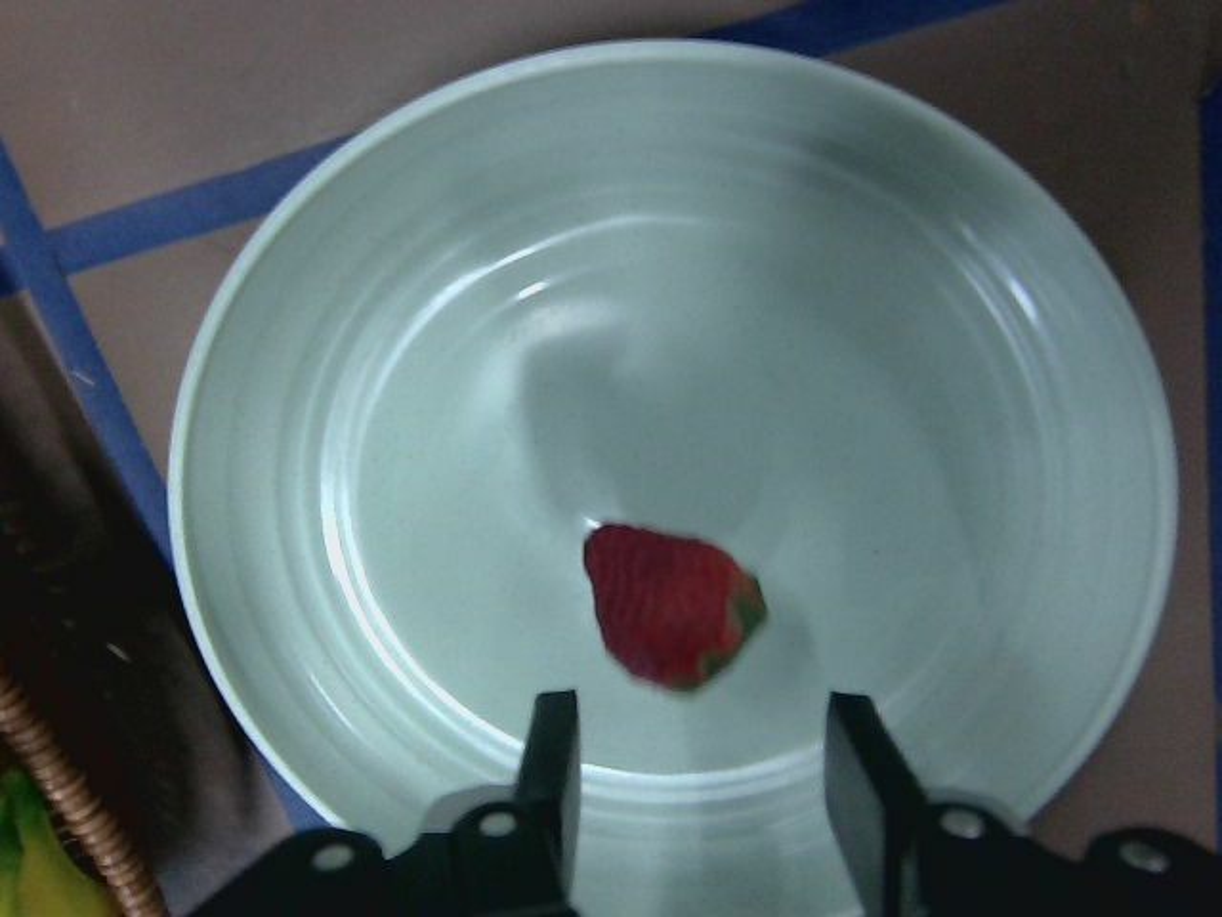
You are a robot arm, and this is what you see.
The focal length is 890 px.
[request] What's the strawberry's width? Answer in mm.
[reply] 35
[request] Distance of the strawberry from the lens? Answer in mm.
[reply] 180
